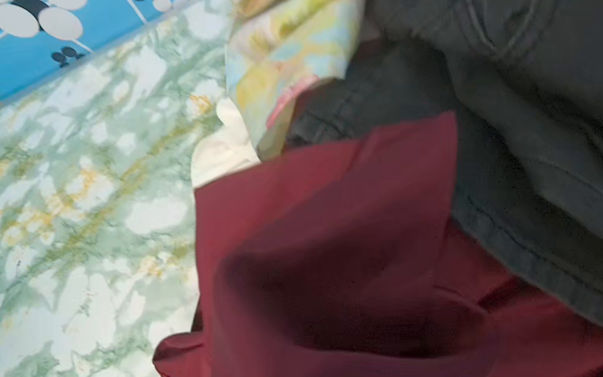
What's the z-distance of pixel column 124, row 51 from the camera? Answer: Pixel column 124, row 51 has a depth from the camera of 0.513 m.
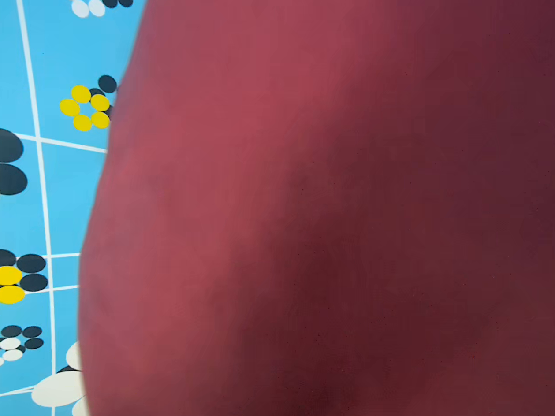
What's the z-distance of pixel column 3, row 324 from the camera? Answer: Pixel column 3, row 324 has a depth from the camera of 0.411 m.
